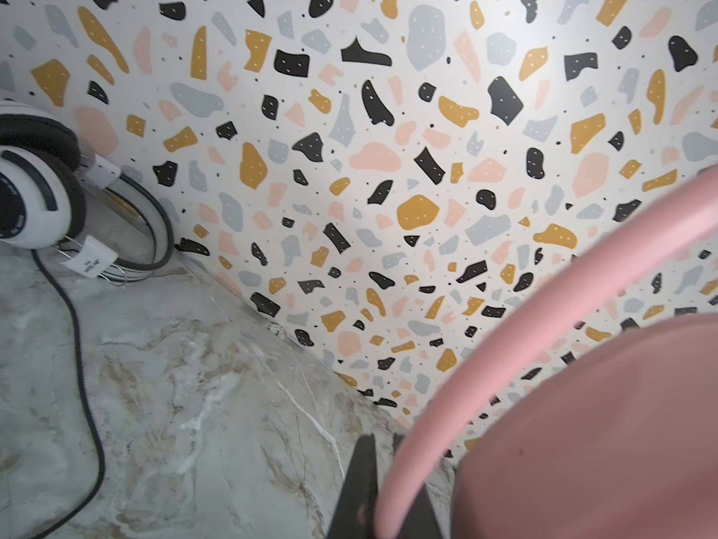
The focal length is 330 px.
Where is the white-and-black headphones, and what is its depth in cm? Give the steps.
Pixel: (13, 149)
Edge pixels: (12, 245), (82, 156)
Size in pixels = sqrt((82 - 12)**2 + (245 - 156)**2) = 113 px
Actual size ~ 12.3 cm
Depth = focal length * actual size / size in pixels = 330 * 12.3 / 113 = 35.9 cm
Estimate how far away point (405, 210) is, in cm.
52.5
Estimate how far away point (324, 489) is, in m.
0.52
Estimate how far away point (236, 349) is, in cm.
52.2
